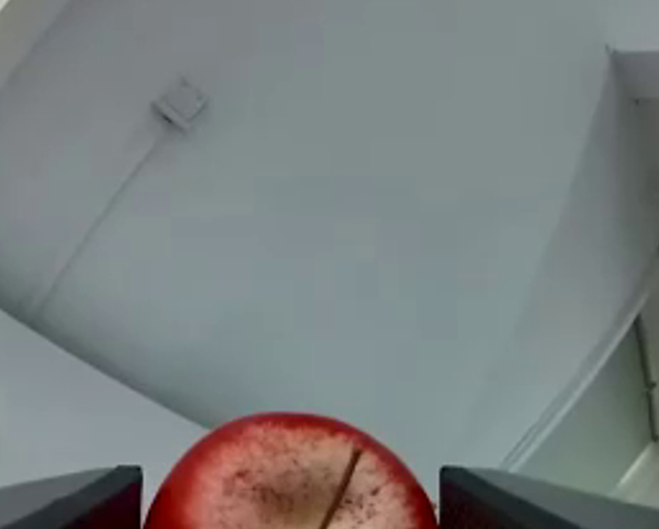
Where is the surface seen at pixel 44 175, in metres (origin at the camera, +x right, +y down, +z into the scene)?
(-0.500, -0.168, 0.575)

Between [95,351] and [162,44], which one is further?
[95,351]

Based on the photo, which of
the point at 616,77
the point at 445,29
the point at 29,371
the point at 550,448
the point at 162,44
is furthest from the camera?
the point at 550,448

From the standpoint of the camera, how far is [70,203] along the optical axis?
61.0 cm

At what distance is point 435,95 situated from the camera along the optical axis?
0.868m

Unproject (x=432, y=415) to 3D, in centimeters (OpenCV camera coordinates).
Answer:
(35.5, 50.3, 122.7)

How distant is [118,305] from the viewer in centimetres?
70.1

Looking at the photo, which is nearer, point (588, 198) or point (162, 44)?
point (162, 44)

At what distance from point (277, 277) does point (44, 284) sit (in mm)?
477

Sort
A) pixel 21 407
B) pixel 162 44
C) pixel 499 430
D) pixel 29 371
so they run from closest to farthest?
pixel 21 407
pixel 29 371
pixel 162 44
pixel 499 430

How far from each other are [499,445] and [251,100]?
164.5cm

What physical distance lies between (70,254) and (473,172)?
95.6cm

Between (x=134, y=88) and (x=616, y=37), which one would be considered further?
(x=616, y=37)

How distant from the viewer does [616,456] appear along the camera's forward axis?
10.217 ft

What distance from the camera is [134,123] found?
2.043ft

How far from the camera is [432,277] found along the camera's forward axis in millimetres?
1028

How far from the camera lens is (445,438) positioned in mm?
1312

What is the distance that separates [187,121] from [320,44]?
30.7 centimetres

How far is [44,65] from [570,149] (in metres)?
1.393

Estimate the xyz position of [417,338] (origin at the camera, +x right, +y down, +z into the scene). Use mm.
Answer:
(253, 209, 1076)

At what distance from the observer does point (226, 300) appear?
0.798 metres

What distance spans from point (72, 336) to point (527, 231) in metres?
1.253

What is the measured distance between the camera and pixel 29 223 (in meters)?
0.584
